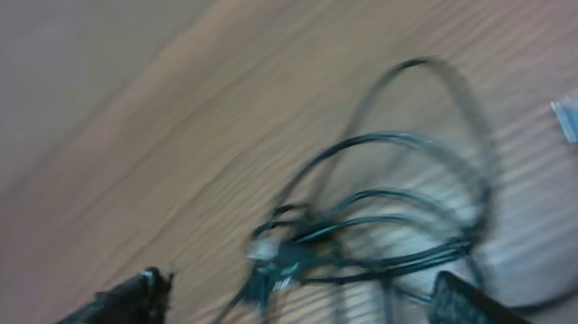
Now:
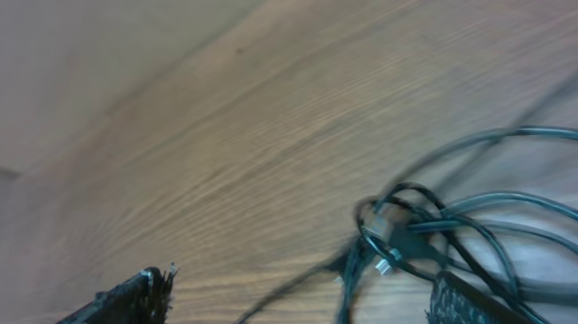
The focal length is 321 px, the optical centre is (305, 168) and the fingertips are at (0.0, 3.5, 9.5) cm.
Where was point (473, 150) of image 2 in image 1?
[323, 164]
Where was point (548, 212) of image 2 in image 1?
[397, 200]
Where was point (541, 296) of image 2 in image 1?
[404, 269]
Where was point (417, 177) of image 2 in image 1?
[295, 196]
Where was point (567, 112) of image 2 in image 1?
[384, 118]
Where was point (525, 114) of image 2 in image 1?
[346, 129]
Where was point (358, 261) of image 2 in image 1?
[265, 287]
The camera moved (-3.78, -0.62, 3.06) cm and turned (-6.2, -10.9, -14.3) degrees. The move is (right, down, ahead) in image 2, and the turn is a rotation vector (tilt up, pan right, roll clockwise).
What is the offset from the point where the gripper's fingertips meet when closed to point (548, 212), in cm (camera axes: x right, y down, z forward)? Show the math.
In image 1: (397, 200)
Lens distortion: small
Without the rotation = (397, 200) rotated by (6.2, 10.9, 14.3) degrees = (459, 198)
Parallax in x = 459 - 548 = -89 px
Pixels from centre = 459 - 305 = 154 px
Depth = (focal length * move right - pixels from centre * move ahead) / parallax = (321 * (-3.78) - 154 * 3.06) / (-89) = (-1213.38 - 471.24) / (-89) = -1684.62 / (-89) = 18.9 cm
Right of the camera ≈ 14.5 cm
Down from the camera ≈ 2.6 cm
Offset = (right, down, depth) - fingertips = (14.5, 2.6, 18.9) - (0.0, 3.5, 9.5) = (14.5, -0.9, 9.4) cm
Would the fingertips close on that exact spot? no
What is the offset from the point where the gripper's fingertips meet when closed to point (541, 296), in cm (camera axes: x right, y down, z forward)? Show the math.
In image 1: (404, 269)
Lens distortion: small
Without the rotation = (404, 269) rotated by (6.2, 10.9, 14.3) degrees = (445, 268)
Parallax in x = 445 - 541 = -96 px
Pixels from centre = 445 - 305 = 140 px
Depth = (focal length * move right - pixels from centre * move ahead) / parallax = (321 * (-3.78) - 140 * 3.06) / (-96) = (-1213.38 - 428.4) / (-96) = -1641.78 / (-96) = 17.1 cm
Right of the camera ≈ 12.7 cm
Down from the camera ≈ 6.9 cm
Offset = (right, down, depth) - fingertips = (12.7, 6.9, 17.1) - (0.0, 3.5, 9.5) = (12.7, 3.4, 7.6) cm
Would the fingertips close on that exact spot? no
